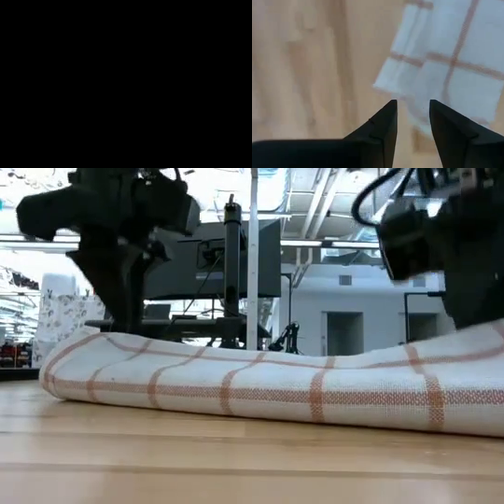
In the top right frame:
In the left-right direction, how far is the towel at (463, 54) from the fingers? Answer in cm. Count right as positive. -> 5.6
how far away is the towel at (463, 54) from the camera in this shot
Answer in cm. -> 16.8
